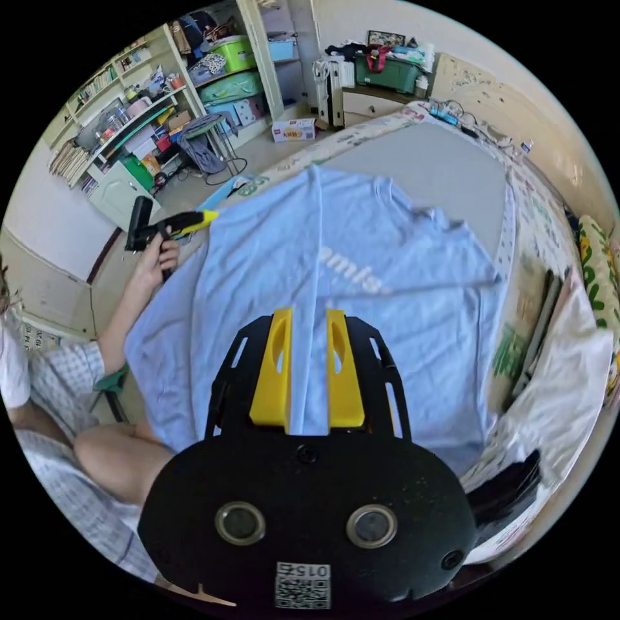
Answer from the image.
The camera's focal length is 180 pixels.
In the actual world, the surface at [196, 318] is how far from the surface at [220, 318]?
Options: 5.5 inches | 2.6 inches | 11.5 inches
2.6 inches

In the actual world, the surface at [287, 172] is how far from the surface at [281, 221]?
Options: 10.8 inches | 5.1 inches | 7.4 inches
10.8 inches

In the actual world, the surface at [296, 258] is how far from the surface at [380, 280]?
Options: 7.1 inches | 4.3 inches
7.1 inches

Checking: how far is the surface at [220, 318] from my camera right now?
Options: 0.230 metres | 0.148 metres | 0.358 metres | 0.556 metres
0.358 metres

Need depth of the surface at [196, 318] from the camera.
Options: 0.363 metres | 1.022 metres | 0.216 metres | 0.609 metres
0.363 metres

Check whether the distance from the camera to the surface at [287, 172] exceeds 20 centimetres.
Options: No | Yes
Yes

